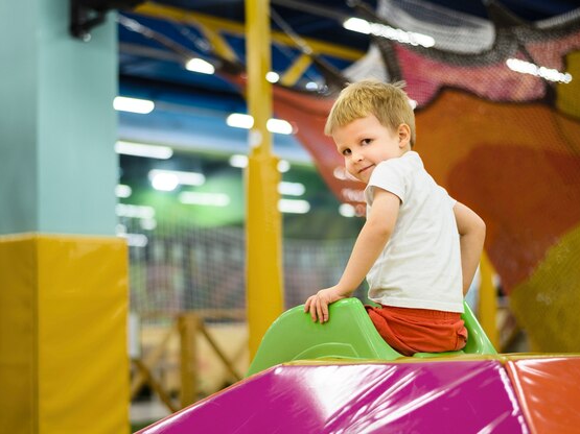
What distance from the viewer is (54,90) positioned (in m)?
3.78

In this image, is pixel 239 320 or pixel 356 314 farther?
pixel 239 320

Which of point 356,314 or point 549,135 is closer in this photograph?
point 356,314

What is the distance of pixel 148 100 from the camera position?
9.24 meters

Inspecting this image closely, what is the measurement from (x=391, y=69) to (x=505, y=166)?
71 cm

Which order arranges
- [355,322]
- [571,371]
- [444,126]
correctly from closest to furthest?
[571,371] < [355,322] < [444,126]

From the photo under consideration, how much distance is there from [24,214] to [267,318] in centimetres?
126

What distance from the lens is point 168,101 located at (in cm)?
944

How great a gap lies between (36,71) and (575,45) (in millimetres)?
2383

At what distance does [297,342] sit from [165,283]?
27.2 feet

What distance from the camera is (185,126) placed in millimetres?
10557

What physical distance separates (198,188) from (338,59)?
4340 millimetres

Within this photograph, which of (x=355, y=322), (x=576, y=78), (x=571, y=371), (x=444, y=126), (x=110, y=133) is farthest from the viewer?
(x=110, y=133)

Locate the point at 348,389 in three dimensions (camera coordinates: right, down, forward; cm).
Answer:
(9, 28, 128)

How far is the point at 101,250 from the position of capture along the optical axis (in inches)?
144

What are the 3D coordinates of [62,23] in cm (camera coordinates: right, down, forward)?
(-111, -94, 389)

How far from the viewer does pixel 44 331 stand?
11.2ft

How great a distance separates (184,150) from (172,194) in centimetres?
108

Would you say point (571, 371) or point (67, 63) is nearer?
point (571, 371)

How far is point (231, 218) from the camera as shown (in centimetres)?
1211

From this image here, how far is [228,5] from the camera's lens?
6548 mm

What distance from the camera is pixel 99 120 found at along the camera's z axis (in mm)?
3930

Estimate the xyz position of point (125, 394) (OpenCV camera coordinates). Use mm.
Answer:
(-760, 826, 3707)
